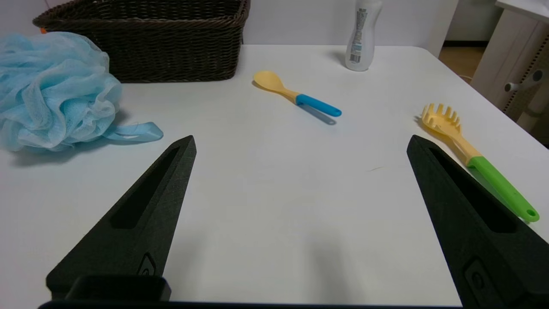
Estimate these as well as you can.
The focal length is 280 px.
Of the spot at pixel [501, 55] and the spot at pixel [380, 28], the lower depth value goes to the spot at pixel [380, 28].
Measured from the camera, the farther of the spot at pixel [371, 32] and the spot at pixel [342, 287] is the spot at pixel [371, 32].
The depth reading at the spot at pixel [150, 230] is 8 centimeters.
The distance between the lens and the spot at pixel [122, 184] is 27 centimeters.
